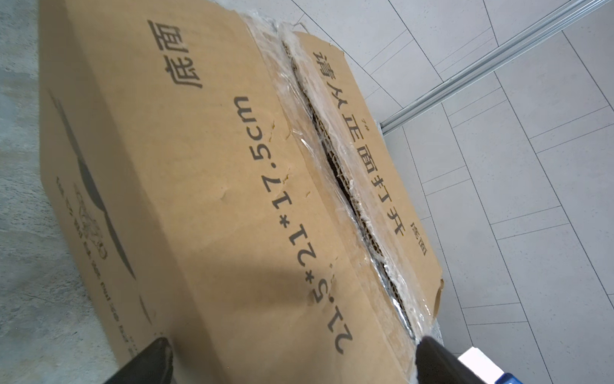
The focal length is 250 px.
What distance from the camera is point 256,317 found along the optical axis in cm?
8.7

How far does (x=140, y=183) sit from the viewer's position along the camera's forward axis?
77 millimetres

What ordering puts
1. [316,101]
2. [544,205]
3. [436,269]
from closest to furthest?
[316,101] < [436,269] < [544,205]

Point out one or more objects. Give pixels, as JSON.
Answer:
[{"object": "clear tape", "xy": [274, 77]}]

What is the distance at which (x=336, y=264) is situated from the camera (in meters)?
0.13

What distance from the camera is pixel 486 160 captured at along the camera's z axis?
69.4cm

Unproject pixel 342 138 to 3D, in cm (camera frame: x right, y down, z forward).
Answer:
(2.3, -3.3, 17.1)

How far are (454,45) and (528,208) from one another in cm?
40.8

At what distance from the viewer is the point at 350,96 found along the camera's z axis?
0.687 ft

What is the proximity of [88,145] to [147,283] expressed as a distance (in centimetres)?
5.7

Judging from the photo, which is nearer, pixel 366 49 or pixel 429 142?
pixel 366 49

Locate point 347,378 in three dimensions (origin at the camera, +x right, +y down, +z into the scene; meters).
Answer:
(0.017, 0.075, 0.106)

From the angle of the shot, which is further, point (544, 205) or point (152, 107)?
point (544, 205)

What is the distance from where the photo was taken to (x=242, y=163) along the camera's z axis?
0.11 metres

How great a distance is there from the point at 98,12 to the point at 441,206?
80.9 cm

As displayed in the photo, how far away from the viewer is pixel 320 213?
13.2 cm

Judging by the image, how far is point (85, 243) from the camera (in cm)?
14.9

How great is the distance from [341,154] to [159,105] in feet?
0.34
